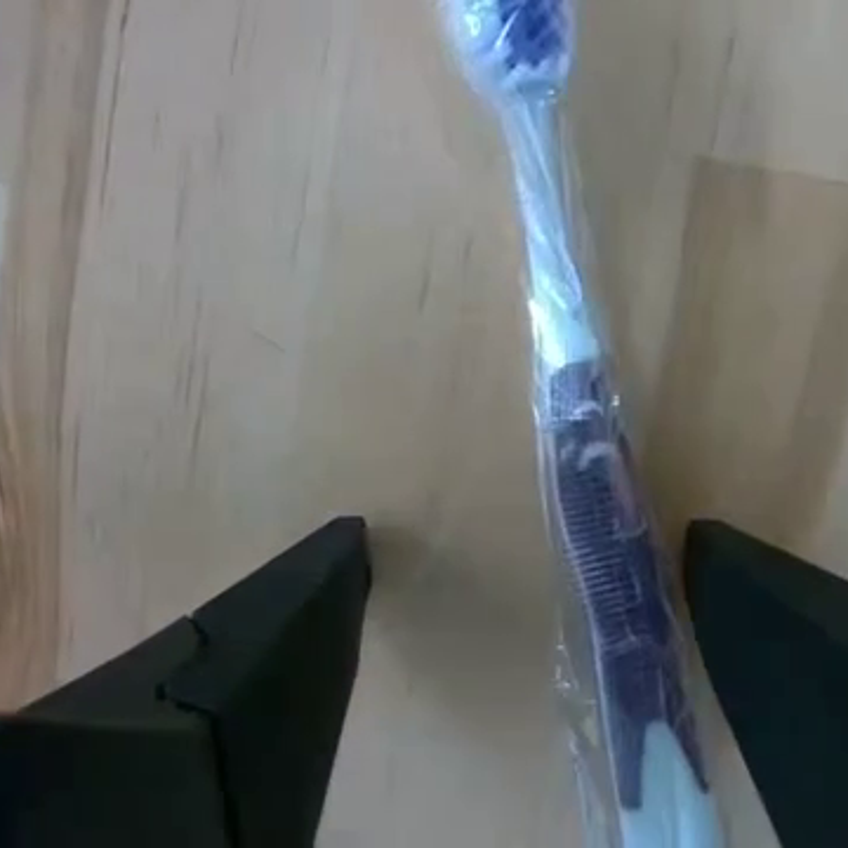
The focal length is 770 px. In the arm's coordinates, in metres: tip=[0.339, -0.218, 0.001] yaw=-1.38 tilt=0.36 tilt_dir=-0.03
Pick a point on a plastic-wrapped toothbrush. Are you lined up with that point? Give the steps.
Plastic-wrapped toothbrush: at (580, 472)
Going straight down, the gripper lands at: (525, 563)
Gap right in the image ≈ 0.006 m
Gap up in the image ≈ 0.014 m
Image right, in the arm's axes = (cos(yaw), sin(yaw)) = (cos(-1.38), sin(-1.38)) = (0.190, -0.982)
Image up, in the arm's axes = (-sin(yaw), cos(yaw)) = (0.982, 0.190)
Move = gap right × image right + gap up × image up = 0.006 × (0.190, -0.982) + 0.014 × (0.982, 0.190) = (0.015, -0.003) m
Goal = tip + move = (0.339, -0.218) + (0.015, -0.003) = (0.354, -0.221) m
Distance to move = √(0.015² + (-0.003)²) = 0.015 m
Lined up (within 0.02 m)? 0.015 < 0.02, so yes
